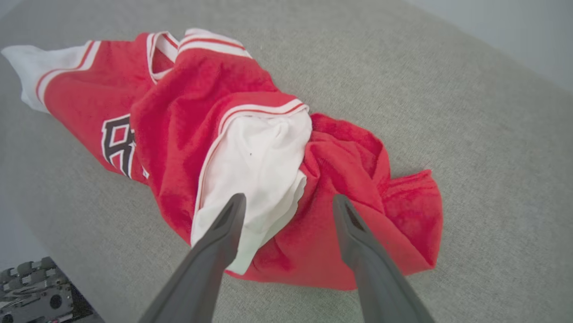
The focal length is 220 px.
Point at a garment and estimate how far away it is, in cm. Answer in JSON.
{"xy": [172, 106], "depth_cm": 15.1}
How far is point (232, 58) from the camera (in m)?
0.169
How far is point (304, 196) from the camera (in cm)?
13.7
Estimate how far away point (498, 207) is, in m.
0.179
